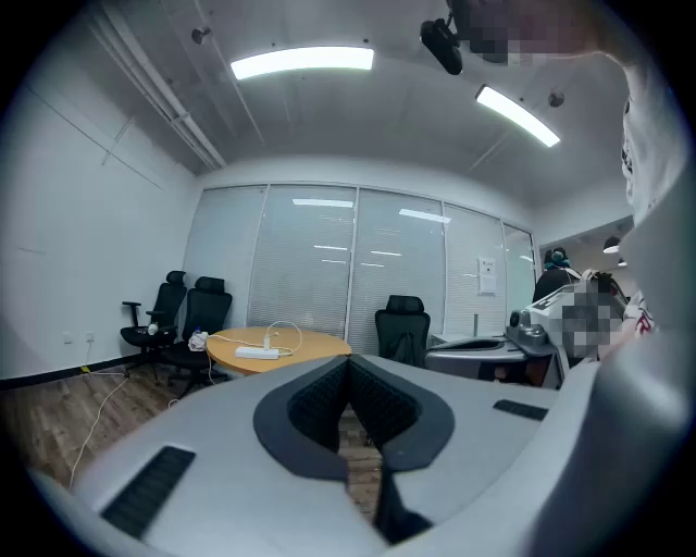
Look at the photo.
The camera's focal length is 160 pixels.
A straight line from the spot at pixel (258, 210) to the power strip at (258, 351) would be 1.58 meters long.
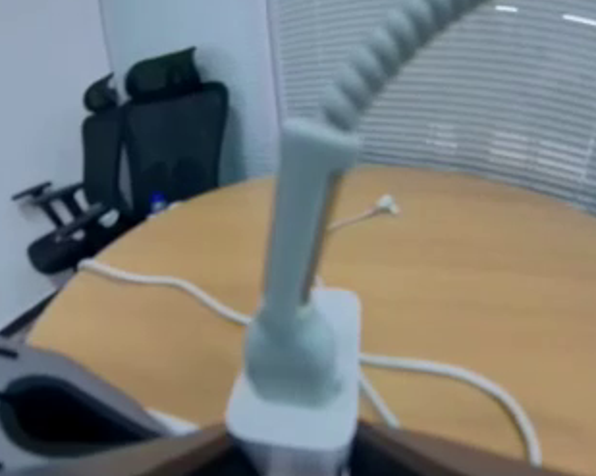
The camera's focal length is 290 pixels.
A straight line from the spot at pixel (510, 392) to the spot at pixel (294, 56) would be 0.95 meters long.
